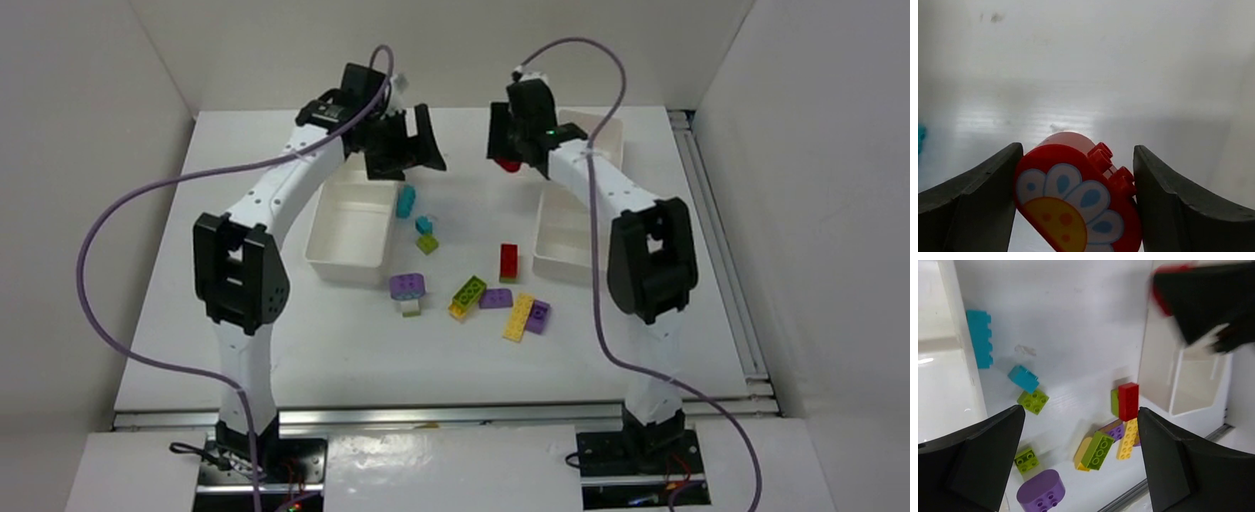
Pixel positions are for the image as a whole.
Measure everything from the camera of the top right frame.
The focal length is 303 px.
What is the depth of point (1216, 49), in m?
0.254
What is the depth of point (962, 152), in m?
0.290
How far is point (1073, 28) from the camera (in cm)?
27.3
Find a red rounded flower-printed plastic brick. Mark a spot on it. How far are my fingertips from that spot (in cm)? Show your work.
Where the fingertips would meet: pixel (1077, 152), depth ≈ 14.9 cm
Red rounded flower-printed plastic brick: pixel (1079, 211), depth ≈ 12.3 cm
Ahead = object depth - fingertip depth = 12.3 - 14.9 = -2.6 cm
Right of the fingertips ≈ 0.2 cm
Down from the fingertips ≈ 2.1 cm
Total distance = √(ahead² + right² + down²) = √((-2.6)² + 0.2² + 2.1²) = 3.3 cm
